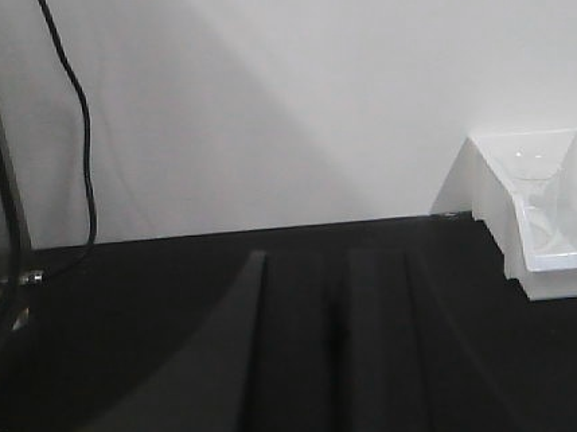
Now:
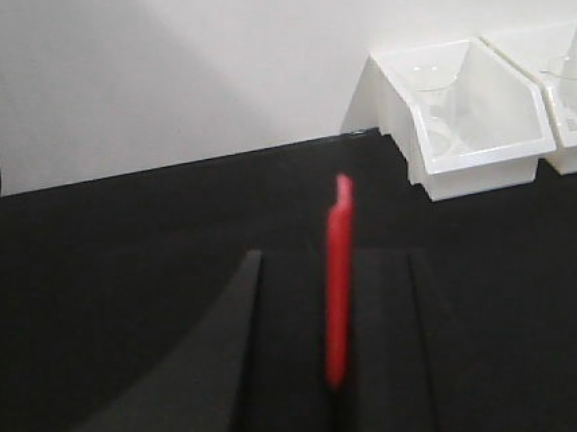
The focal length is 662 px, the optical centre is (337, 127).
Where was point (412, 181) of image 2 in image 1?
[507, 275]
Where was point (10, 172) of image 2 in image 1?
[105, 221]
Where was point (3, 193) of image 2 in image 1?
[96, 240]
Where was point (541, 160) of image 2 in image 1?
out of view
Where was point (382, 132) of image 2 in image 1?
[475, 217]
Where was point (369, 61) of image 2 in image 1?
[467, 142]
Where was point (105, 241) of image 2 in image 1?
[187, 302]
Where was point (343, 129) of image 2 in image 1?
[433, 210]
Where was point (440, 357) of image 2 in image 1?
on the gripper
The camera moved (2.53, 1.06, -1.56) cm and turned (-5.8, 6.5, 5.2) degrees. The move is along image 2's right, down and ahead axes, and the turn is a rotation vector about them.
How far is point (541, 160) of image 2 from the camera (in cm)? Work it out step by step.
In image 1: out of view, so can't triangulate
Depth by eye ≈ 83.1 cm
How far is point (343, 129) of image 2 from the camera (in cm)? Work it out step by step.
In image 1: (433, 210)
Lens distortion: small
Without the rotation = (433, 210) rotated by (5.8, -6.5, -5.2) degrees = (361, 137)
Shift in x = 361 - 343 = 18 px
Pixels from centre = 361 - 337 = 24 px
Depth = (focal length × move right - pixels from centre × move ahead) / shift = (662 × 2.53 - 24 × (-1.56)) / 18 = (1674.86 - (-37.44)) / 18 = 1712.3 / 18 = 95.1 cm
